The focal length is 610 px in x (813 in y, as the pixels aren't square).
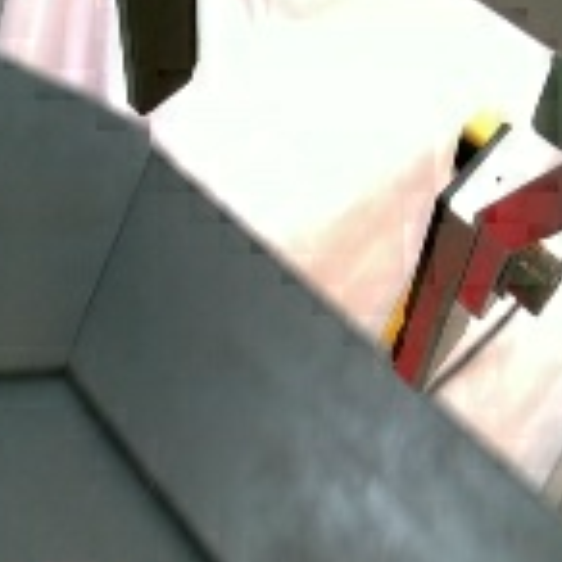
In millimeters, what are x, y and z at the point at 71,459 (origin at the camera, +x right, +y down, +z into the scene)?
(-160, 103, 446)

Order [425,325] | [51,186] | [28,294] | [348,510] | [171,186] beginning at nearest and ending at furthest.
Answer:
[425,325]
[348,510]
[28,294]
[51,186]
[171,186]

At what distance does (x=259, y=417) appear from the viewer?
1.637ft

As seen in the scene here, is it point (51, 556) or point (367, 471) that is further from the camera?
point (367, 471)

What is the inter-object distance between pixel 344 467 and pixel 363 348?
9.2 centimetres

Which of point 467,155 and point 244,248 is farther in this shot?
point 244,248

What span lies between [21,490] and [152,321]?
182mm

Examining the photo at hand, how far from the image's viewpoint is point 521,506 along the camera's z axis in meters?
0.468

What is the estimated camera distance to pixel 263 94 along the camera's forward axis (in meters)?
0.740

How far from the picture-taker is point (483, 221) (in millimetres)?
105

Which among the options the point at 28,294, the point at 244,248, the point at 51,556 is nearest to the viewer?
the point at 51,556

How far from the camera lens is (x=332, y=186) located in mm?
665

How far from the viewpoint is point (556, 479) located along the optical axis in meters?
0.525

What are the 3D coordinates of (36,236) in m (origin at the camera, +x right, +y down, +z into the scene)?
(-0.211, -0.029, 0.508)

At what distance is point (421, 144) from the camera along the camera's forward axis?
2.065ft

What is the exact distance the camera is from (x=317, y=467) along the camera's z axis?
0.478 m

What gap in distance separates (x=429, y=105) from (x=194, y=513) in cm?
38.8

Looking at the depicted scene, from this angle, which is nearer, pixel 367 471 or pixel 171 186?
pixel 367 471

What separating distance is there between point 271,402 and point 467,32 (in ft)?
1.158

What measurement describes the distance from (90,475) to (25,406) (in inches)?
2.79

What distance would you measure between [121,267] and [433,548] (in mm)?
336

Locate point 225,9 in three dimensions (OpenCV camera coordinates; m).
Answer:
(-0.072, -0.259, 0.777)

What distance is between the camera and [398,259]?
0.633 m
